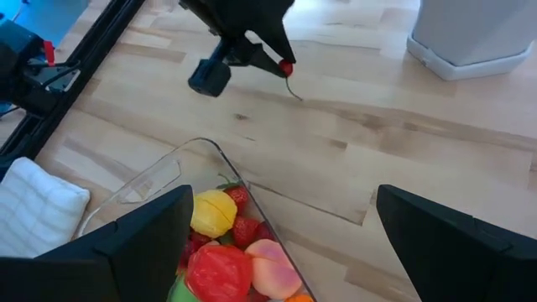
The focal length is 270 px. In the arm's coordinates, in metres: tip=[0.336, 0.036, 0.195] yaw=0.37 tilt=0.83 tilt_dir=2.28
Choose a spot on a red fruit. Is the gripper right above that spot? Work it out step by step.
Red fruit: at (245, 226)
Going straight down, the gripper lands at: (345, 240)
Offset right in the picture ≈ -0.102 m
Offset up in the picture ≈ 0.016 m
Picture right, in the arm's axes = (cos(yaw), sin(yaw)) = (cos(0.37), sin(0.37)) = (0.932, 0.362)
Picture up, in the arm's axes = (-sin(yaw), cos(yaw)) = (-0.362, 0.932)
Move = offset right × picture right + offset up × picture up = -0.102 × (0.932, 0.362) + 0.016 × (-0.362, 0.932) = (-0.101, -0.022) m
New position = tip + move = (0.336, 0.036) + (-0.101, -0.022) = (0.235, 0.014) m
Distance to move = √((-0.101)² + (-0.022)²) = 0.103 m
Lined up (within 0.02 m)? 0.103 ≥ 0.02, so no
